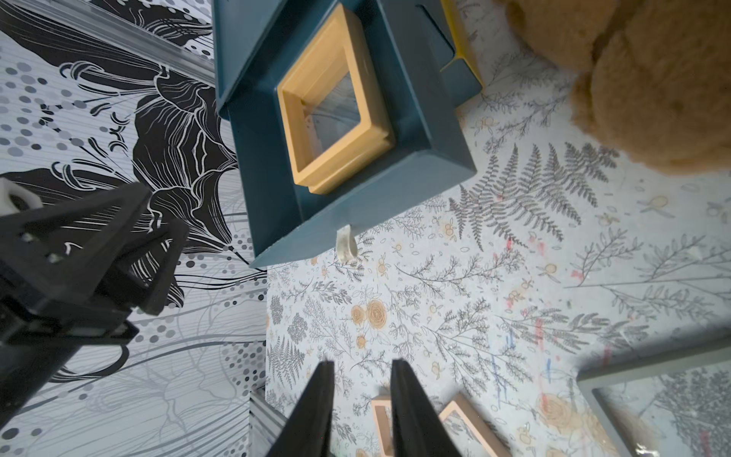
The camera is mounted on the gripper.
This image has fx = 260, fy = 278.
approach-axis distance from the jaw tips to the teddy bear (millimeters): 109
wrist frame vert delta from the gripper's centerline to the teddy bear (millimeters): up by 107
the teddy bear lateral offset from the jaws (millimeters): right by 159
